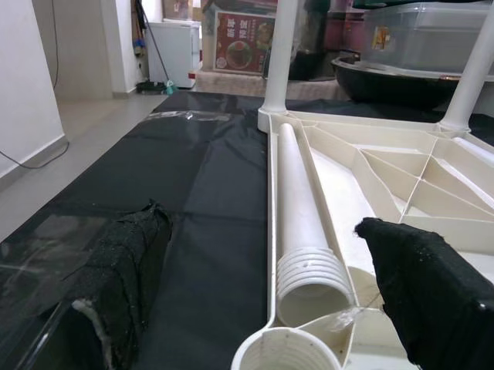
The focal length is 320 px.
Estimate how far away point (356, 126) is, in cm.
54.8
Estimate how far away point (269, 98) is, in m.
0.576
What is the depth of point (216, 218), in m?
0.331
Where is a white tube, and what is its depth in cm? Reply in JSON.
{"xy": [276, 85], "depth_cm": 56.3}
